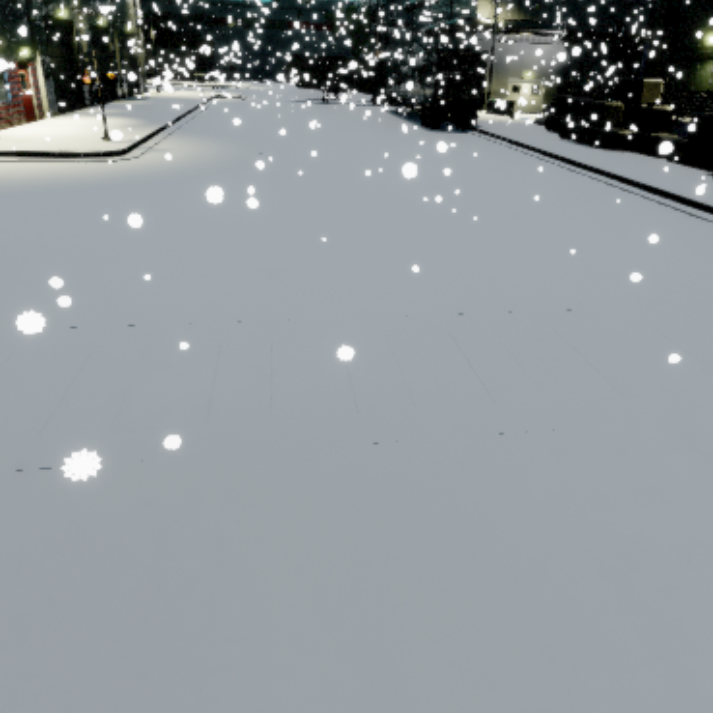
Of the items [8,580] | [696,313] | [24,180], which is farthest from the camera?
[24,180]

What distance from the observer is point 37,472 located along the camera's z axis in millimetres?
5243

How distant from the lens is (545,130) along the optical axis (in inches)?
1258

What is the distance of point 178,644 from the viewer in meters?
3.75

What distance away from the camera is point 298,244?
11523 millimetres

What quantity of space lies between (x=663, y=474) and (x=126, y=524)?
429 centimetres

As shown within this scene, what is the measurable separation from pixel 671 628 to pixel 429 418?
2757 mm

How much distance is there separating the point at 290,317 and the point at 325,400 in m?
2.27

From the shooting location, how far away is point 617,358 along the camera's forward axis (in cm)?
719

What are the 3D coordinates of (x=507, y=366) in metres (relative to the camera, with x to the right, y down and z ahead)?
(1.75, 0.10, 7.00)

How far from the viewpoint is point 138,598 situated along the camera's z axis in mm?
4067

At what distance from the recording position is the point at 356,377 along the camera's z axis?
671 centimetres

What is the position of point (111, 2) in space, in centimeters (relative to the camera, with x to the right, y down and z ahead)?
(-1595, -2332, 4086)

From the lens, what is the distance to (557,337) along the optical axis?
775cm

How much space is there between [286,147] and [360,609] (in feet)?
74.1

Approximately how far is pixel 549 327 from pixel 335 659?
18.3 feet

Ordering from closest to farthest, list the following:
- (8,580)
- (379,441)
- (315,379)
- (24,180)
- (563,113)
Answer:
(8,580) < (379,441) < (315,379) < (24,180) < (563,113)

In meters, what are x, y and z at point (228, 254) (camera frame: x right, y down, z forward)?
(-2.17, -1.81, 10.88)

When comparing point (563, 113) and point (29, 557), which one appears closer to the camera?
point (29, 557)

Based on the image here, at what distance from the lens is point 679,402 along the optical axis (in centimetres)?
623

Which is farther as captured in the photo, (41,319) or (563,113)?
(563,113)

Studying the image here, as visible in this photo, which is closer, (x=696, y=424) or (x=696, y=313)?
(x=696, y=424)

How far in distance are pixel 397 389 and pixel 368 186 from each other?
462 inches
